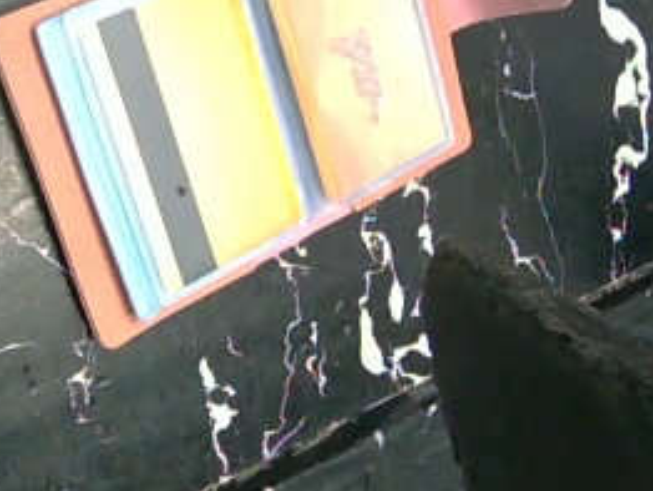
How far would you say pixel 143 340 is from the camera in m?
0.305

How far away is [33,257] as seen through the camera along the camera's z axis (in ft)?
0.908

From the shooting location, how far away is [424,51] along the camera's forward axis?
342 mm

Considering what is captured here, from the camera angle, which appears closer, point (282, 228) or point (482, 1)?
point (282, 228)

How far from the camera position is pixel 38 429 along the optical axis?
29.0 cm

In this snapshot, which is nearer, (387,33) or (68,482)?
(68,482)

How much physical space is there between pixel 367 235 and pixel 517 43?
9.6 centimetres

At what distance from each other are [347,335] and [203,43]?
0.400 feet

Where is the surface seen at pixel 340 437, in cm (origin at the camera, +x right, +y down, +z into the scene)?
(0.4, 6.8, 36.9)

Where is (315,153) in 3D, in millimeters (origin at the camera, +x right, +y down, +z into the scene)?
(-4, -30, 321)

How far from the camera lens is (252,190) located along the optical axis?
30.8 centimetres

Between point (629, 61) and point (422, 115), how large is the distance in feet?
0.396

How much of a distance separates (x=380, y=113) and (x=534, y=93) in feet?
0.276

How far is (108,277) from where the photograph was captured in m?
0.287

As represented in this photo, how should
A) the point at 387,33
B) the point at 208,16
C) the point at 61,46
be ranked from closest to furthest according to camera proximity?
1. the point at 61,46
2. the point at 208,16
3. the point at 387,33

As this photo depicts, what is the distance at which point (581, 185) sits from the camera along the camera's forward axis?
0.417 metres

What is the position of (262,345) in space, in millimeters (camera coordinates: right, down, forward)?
(-22, 33, 334)

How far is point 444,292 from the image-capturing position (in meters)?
0.145

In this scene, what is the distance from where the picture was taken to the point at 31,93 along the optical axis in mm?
259

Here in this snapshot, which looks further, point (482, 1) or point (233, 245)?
point (482, 1)

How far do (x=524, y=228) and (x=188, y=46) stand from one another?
0.173m

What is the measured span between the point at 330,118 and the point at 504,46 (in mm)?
91

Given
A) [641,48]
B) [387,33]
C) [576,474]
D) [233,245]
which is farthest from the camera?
[641,48]
